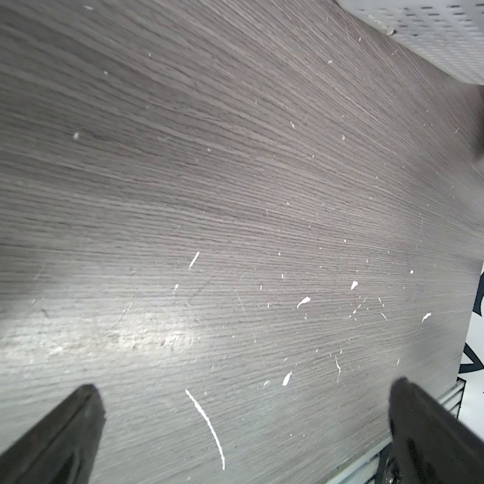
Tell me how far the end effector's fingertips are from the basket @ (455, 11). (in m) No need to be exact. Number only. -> 0.22
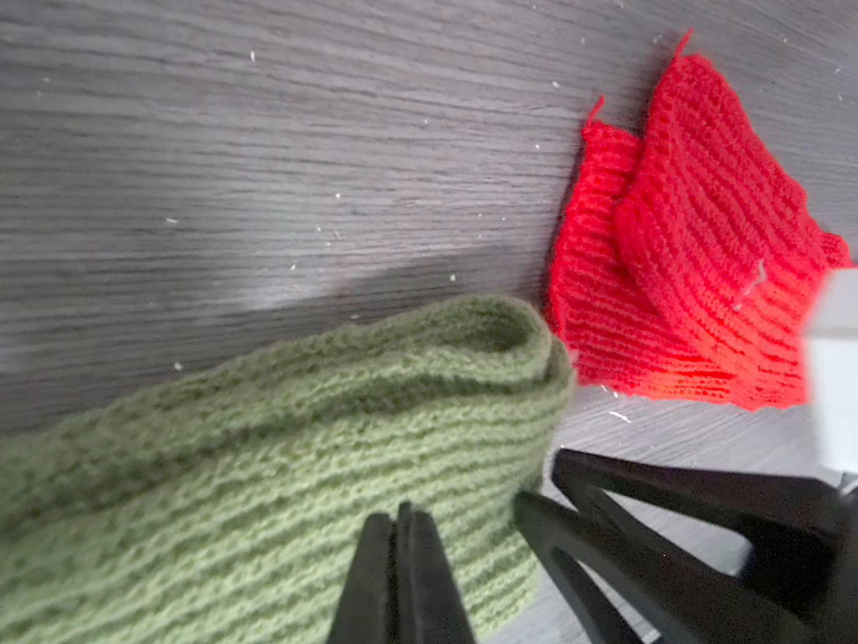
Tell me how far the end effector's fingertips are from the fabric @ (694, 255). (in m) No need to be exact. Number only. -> 0.17
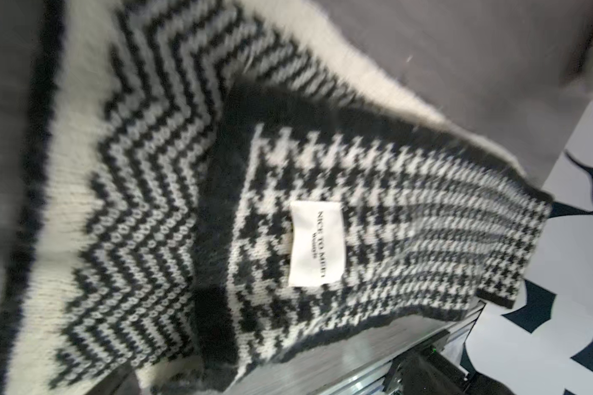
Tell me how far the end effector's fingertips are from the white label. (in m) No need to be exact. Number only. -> 0.09
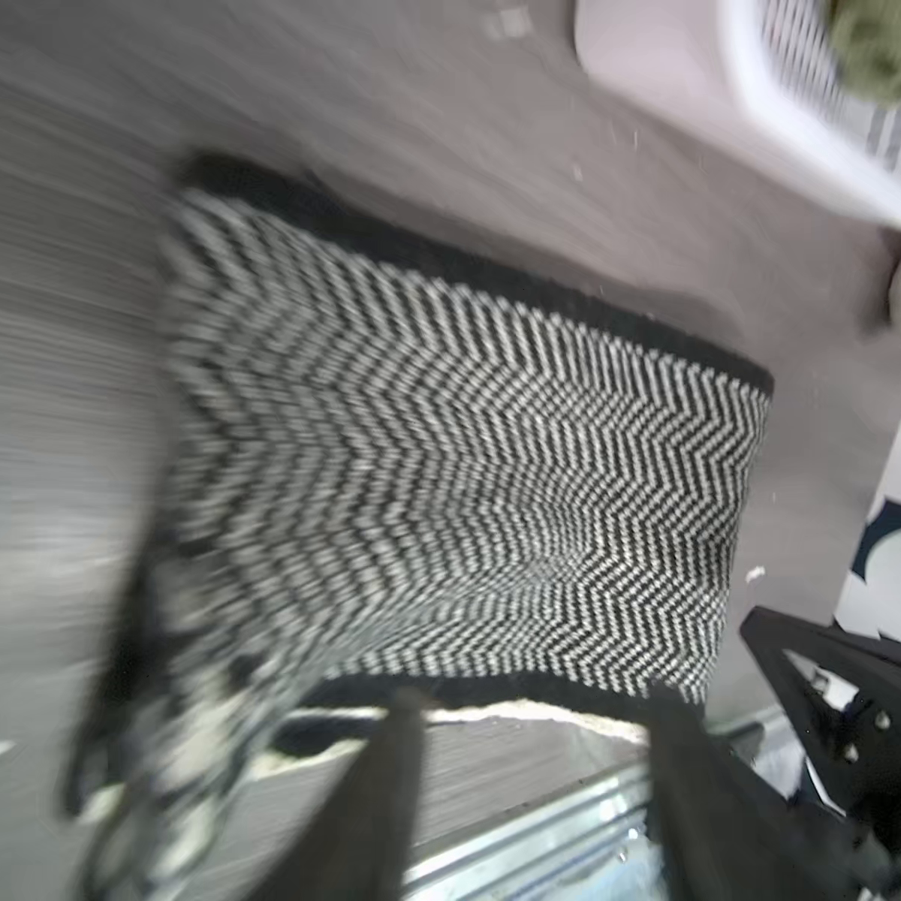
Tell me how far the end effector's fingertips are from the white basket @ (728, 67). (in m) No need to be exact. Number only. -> 0.16
